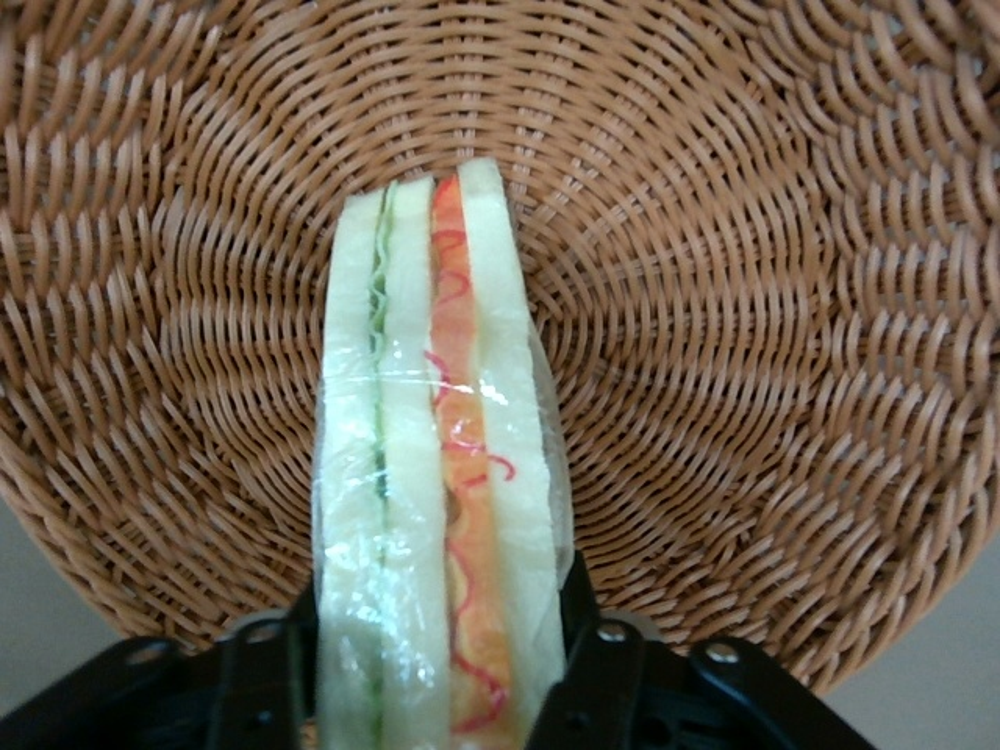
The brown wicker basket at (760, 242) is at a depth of 18.0 cm.
